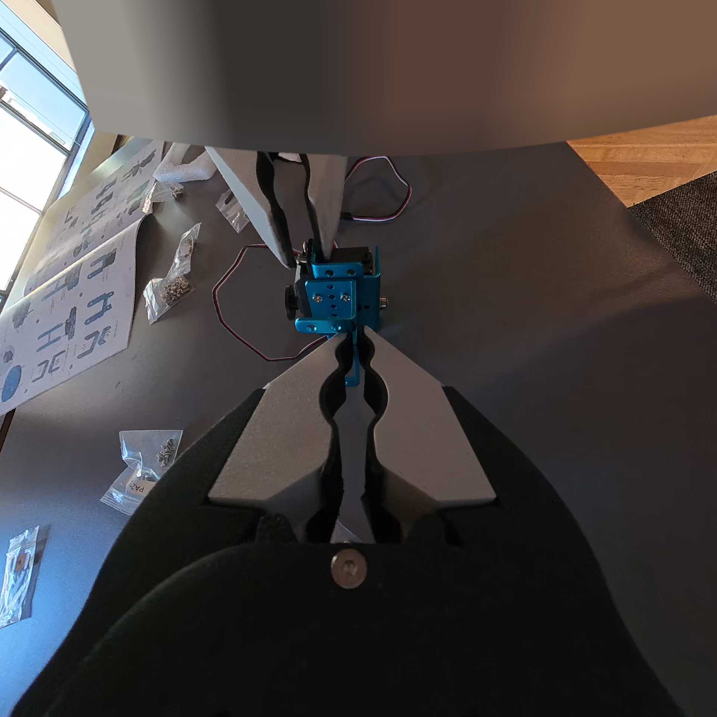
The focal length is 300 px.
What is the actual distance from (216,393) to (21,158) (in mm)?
5443

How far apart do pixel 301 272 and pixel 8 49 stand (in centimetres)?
662.9

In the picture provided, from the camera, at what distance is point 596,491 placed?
116 mm

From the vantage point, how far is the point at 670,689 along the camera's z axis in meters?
0.09

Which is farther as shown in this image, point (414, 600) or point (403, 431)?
point (403, 431)

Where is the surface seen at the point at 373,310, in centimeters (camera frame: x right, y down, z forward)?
(0.8, -2.5, 15.5)

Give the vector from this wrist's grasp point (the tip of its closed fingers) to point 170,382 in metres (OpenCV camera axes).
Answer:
(-0.156, 0.034, 0.097)

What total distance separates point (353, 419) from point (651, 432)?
0.420 feet

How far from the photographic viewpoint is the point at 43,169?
11.845ft

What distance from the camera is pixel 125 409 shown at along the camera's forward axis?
26.1 centimetres

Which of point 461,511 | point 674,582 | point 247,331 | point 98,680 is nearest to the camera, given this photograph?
point 98,680

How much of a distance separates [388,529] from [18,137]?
579.5 centimetres

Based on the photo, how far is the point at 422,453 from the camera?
0.07 metres

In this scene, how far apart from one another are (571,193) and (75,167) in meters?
5.66

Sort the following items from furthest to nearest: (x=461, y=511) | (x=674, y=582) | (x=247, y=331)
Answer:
1. (x=247, y=331)
2. (x=674, y=582)
3. (x=461, y=511)

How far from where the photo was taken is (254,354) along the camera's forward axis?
0.22 meters

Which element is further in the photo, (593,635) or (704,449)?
(704,449)

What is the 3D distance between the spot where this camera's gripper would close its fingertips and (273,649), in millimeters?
124

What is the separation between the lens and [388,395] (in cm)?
9.2

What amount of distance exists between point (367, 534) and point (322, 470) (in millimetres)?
95

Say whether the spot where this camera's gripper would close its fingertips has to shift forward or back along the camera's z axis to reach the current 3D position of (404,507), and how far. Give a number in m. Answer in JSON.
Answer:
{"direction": "back", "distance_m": 0.084}

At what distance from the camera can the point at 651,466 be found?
4.43 inches

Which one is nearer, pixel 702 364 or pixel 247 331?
pixel 702 364

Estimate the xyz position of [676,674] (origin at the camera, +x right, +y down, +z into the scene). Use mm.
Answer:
(98, 97, 93)

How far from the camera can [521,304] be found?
154 mm

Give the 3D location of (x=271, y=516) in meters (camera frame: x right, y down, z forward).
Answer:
(-0.018, 0.032, 0.061)

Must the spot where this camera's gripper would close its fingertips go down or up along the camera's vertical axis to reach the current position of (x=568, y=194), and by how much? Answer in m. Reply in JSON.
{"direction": "up", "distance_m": 0.075}
